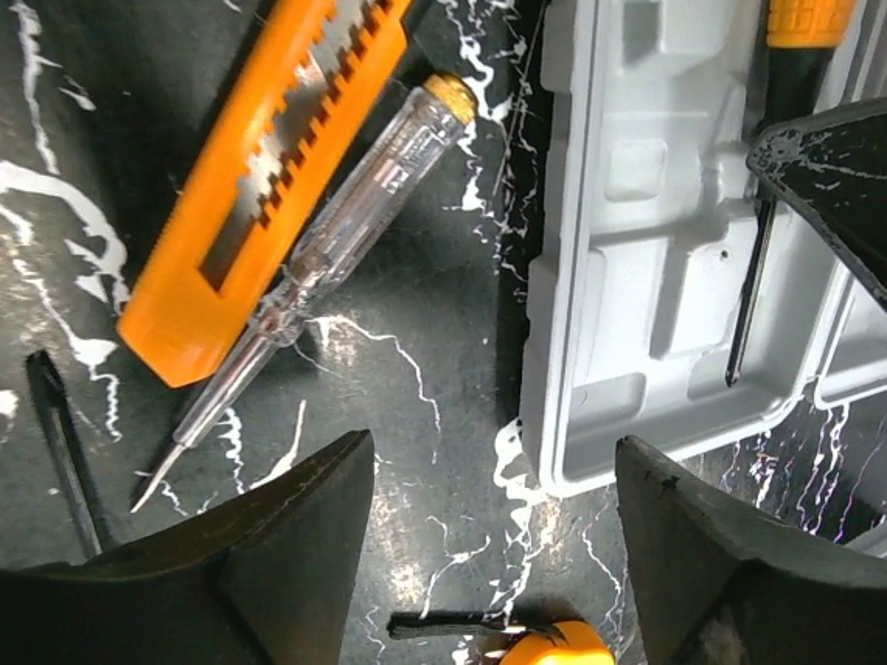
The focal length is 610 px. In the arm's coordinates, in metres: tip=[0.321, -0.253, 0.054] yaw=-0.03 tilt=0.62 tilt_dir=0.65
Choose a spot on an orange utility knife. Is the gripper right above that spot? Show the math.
Orange utility knife: pixel (330, 48)
Going straight down, the gripper lands at: (426, 375)
Offset right in the picture: about -0.022 m
Offset up in the picture: about 0.086 m
Picture right, in the arm's axes = (cos(yaw), sin(yaw)) = (cos(-0.03), sin(-0.03)) = (1.000, -0.030)
Picture up, in the arm's axes = (-sin(yaw), cos(yaw)) = (0.030, 1.000)
Move = offset right * picture right + offset up * picture up = -0.022 * (1.000, -0.030) + 0.086 * (0.030, 1.000) = (-0.019, 0.087) m
New position = tip + move = (0.321, -0.253) + (-0.019, 0.087) = (0.302, -0.166) m
Distance to move = sqrt((-0.019)^2 + 0.087^2) = 0.089 m
Lined up (within 0.02 m)? 0.089 >= 0.02, so no
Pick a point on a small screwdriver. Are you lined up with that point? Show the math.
Small screwdriver: pixel (805, 20)
Going straight down, the gripper lands at: (426, 375)
Offset right in the picture: about 0.101 m
Offset up in the picture: about 0.094 m
Picture right, in the arm's axes = (cos(yaw), sin(yaw)) = (cos(-0.03), sin(-0.03)) = (1.000, -0.030)
Picture up, in the arm's axes = (-sin(yaw), cos(yaw)) = (0.030, 1.000)
Move = offset right * picture right + offset up * picture up = 0.101 * (1.000, -0.030) + 0.094 * (0.030, 1.000) = (0.104, 0.091) m
New position = tip + move = (0.321, -0.253) + (0.104, 0.091) = (0.425, -0.162) m
Distance to move = sqrt(0.104^2 + 0.091^2) = 0.138 m
Lined up (within 0.02 m)? 0.138 >= 0.02, so no
